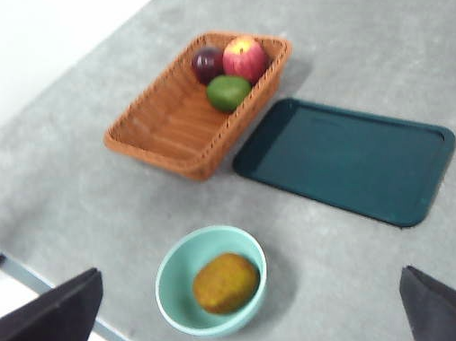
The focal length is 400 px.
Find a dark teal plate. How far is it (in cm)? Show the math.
Location: (374, 166)
Edges: (258, 126), (438, 182)
Size in the image = √((438 − 258)² + (182 − 126)²) = 189 px
True size ≈ 26.4 cm
Depth = focal length × true size / size in the image = 400 × 26.4 / 189 = 55.9 cm
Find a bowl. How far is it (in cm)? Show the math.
Location: (204, 244)
Edges: (211, 226), (211, 336)
Size in the image = 336 − 226 = 110 px
True size ≈ 12.0 cm
Depth = focal length × true size / size in the image = 400 × 12.0 / 110 = 43.6 cm
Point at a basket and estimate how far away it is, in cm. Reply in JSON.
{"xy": [170, 129], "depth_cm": 65.8}
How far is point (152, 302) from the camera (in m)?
0.484
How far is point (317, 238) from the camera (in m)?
0.482
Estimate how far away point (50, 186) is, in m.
0.657
